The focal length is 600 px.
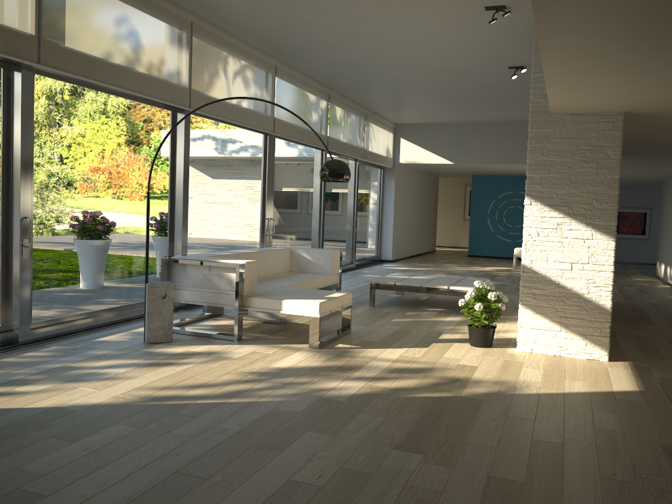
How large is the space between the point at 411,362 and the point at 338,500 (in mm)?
2257

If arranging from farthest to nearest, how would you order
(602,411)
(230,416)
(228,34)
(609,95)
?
(228,34) → (609,95) → (602,411) → (230,416)

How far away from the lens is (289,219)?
8617 mm

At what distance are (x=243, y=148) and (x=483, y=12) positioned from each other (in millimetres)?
3159

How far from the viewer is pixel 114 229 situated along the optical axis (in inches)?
214

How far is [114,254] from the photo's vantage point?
5.47 m

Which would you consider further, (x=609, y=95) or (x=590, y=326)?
(x=590, y=326)

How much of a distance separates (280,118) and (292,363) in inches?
178

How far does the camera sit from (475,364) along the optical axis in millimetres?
4493

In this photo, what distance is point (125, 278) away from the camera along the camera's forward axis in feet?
18.4

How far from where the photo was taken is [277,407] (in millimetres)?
3367

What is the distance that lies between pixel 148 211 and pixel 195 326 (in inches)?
50.2

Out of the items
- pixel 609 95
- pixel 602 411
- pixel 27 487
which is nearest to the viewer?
pixel 27 487

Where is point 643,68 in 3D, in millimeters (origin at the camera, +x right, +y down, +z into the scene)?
(1692, -1010, 3294)

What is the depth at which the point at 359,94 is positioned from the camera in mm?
9950

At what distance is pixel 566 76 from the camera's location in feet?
11.6

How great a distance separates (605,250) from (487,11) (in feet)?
8.41

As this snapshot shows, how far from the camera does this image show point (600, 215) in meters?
4.70

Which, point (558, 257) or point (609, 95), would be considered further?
point (558, 257)

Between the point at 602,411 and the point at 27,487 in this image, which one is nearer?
the point at 27,487

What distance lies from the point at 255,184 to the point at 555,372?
179 inches

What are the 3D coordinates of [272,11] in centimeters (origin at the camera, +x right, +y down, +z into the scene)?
(-63, -238, 592)

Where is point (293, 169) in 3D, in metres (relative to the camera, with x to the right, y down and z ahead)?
(-0.61, -1.19, 8.66)
